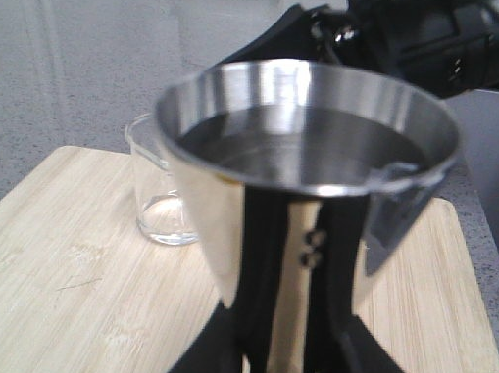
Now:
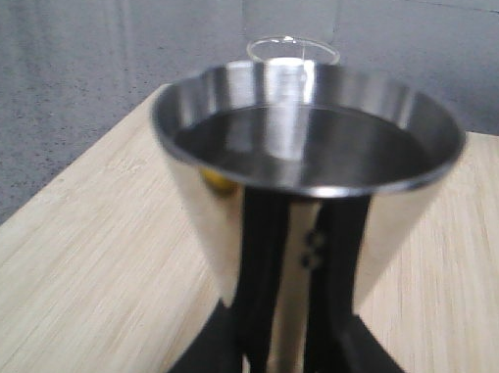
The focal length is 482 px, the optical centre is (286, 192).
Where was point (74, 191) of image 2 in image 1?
out of view
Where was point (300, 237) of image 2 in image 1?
moved
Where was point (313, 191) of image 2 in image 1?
moved
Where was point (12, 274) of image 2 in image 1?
out of view
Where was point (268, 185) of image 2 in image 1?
moved
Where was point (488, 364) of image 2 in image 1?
out of view
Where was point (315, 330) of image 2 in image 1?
on the gripper
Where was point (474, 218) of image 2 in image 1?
hidden
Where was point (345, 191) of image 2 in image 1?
moved
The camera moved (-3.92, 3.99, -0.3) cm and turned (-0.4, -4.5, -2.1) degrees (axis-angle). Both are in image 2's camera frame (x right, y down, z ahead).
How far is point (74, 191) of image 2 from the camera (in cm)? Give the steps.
Match in image 1: out of view, so can't triangulate
Depth by eye ≈ 24.3 cm
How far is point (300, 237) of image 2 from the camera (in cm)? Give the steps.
Match in image 1: it moved, so can't triangulate
Depth by eye ≈ 6.7 cm
